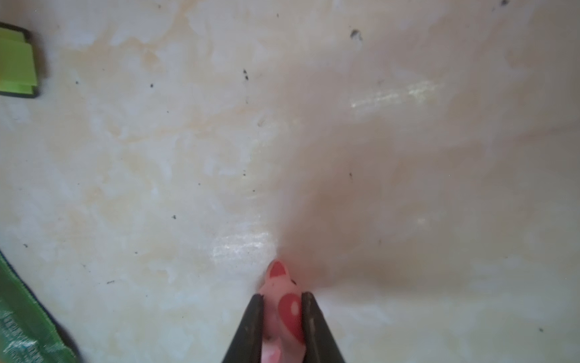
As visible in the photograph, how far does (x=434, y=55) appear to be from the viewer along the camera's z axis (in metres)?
0.08

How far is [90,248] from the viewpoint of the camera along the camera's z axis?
13.0cm

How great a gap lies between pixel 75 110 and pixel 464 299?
0.671 feet

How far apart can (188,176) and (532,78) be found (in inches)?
5.54

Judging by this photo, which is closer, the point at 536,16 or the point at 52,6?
the point at 536,16

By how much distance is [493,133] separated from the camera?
86mm

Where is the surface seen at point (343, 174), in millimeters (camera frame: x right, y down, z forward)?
(23, -3, 98)

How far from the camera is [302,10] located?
0.277 ft

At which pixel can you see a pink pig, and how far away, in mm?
(278, 278), 103 mm

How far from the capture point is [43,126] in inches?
4.50

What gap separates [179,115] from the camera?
0.10 m

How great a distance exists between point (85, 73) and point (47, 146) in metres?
0.05

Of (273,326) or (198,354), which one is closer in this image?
(273,326)

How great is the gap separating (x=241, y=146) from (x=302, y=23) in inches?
2.06

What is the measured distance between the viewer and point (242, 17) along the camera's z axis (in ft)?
0.29

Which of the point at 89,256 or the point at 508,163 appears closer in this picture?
the point at 508,163

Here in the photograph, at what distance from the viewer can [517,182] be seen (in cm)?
8.9

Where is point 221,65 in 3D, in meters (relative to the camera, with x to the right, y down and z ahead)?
(-0.029, -0.047, 0.094)

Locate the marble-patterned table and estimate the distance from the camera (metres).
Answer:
(408, 160), 0.093 metres
